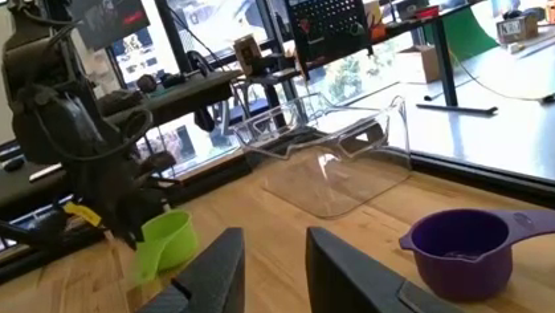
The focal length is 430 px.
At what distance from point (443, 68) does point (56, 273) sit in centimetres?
338.5

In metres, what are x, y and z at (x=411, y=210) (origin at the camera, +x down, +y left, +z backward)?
(0.062, -0.153, -0.509)

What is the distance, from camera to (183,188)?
2.576 feet

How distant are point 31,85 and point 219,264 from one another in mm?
418

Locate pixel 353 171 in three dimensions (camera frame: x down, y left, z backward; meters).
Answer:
(0.023, -0.112, -0.663)

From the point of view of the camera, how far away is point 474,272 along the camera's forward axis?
332 millimetres

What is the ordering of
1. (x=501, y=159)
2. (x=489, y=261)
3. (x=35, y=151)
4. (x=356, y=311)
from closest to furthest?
(x=356, y=311), (x=489, y=261), (x=35, y=151), (x=501, y=159)

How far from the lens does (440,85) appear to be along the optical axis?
3.868m

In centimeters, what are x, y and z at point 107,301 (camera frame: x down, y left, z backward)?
(17.9, 21.0, -50.6)

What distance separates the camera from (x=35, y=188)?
1.001 m

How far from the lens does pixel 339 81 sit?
3.460 m

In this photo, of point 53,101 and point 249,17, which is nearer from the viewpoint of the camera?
point 53,101

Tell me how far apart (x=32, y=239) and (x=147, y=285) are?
0.288 meters

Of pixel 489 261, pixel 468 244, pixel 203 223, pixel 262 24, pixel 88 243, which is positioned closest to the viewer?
pixel 489 261

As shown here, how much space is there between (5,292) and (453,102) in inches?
135.02

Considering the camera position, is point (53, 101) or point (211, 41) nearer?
point (53, 101)

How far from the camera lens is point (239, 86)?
125.2cm

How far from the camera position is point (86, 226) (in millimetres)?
744

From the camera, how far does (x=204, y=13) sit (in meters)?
3.498

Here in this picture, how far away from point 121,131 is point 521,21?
4554mm

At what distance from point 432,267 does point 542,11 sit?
4.907 meters

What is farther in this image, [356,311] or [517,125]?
[517,125]

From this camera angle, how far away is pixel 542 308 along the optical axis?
0.322 metres
